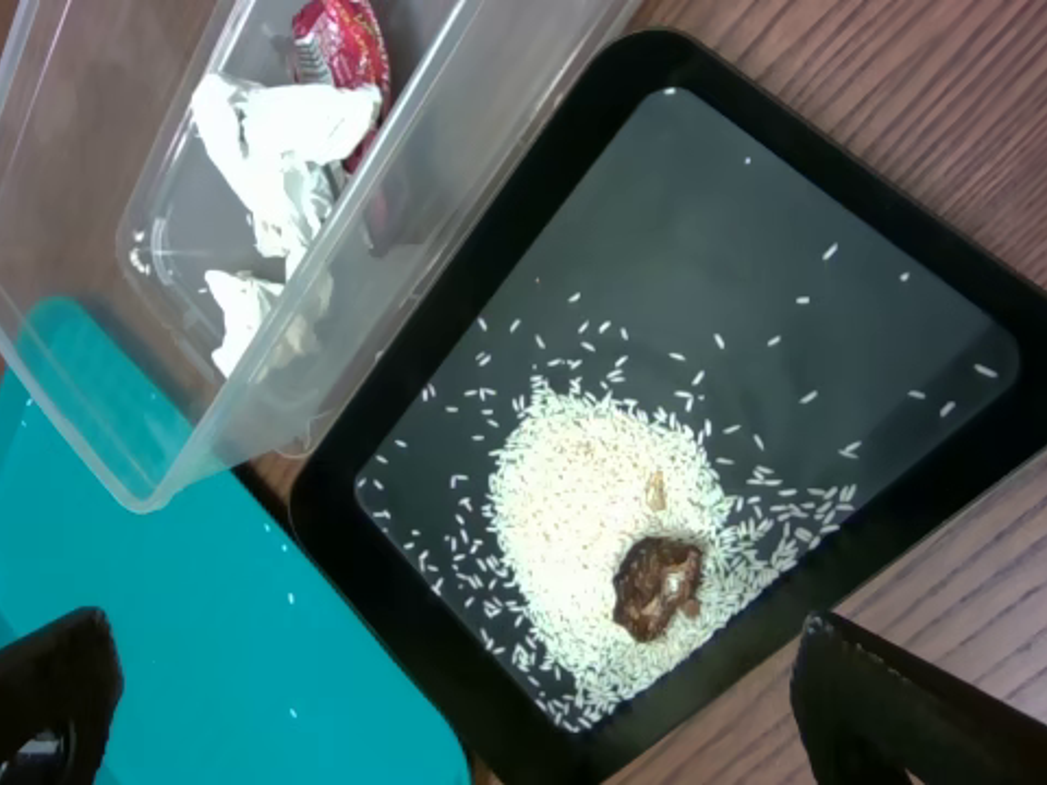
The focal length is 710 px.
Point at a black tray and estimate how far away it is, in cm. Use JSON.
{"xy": [973, 317], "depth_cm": 23.8}
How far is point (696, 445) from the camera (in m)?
0.287
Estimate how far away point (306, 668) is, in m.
0.407
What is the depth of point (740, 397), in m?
0.277
